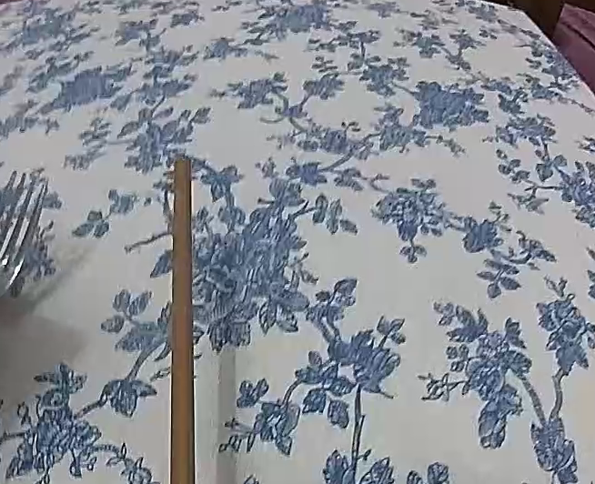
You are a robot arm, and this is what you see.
**Am I right that the wooden chopstick at (181, 335) is closer to the camera than the table at (458, 244), or not?**
yes

**Compare the depth of pixel (418, 480) and pixel (8, 13); which is closer to the camera?**
pixel (418, 480)

**What's the 3D distance pixel (98, 11) to pixel (152, 405) (centimetres)? Number only.**
44.9

**Say the depth of pixel (318, 455). Answer in centimetres. Number only.**
16.4

**What depth does the camera see pixel (593, 283) at (centimetres)? Number only.**
23.3

